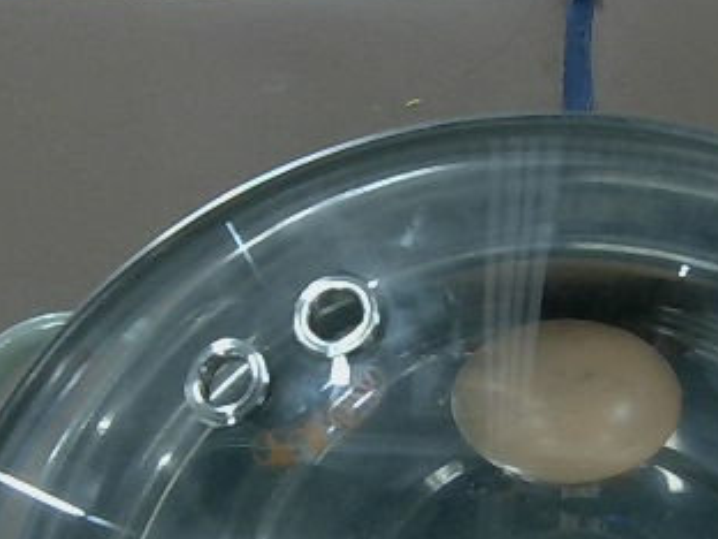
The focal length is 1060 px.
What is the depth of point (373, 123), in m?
0.353
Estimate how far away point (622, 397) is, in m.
0.278
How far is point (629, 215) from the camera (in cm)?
21.9
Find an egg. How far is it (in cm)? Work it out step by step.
Location: (564, 404)
Edges: (452, 403), (680, 403)
Apparent size = 680 - 452 = 228 px
Actual size ≈ 6.1 cm
Distance = focal length * actual size / apparent size = 1060 * 6.1 / 228 = 28.4 cm
